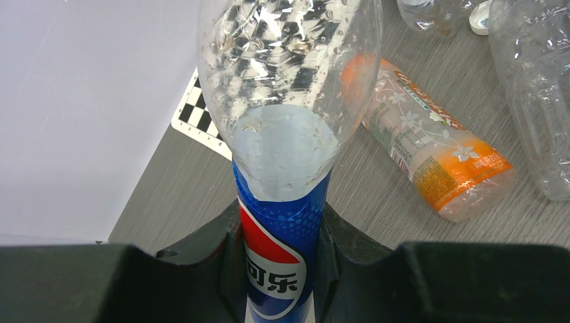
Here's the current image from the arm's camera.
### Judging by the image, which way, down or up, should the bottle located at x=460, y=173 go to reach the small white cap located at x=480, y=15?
up

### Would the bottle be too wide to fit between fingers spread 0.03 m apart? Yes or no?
Yes.

